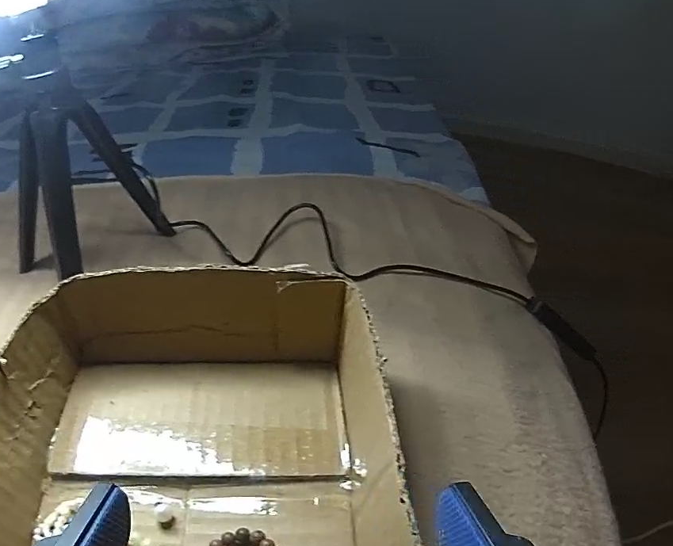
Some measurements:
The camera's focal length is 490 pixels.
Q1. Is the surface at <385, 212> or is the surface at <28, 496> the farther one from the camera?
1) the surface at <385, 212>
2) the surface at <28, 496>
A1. 1) the surface at <385, 212>

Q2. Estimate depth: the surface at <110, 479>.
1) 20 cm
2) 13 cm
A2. 1) 20 cm

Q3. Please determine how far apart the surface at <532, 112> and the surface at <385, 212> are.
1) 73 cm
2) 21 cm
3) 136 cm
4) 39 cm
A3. 3) 136 cm

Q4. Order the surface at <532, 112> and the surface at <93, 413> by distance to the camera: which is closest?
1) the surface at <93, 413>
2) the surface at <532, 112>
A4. 1) the surface at <93, 413>

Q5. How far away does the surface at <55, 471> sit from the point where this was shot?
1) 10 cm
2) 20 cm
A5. 2) 20 cm

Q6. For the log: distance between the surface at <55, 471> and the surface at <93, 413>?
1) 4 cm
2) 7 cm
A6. 1) 4 cm

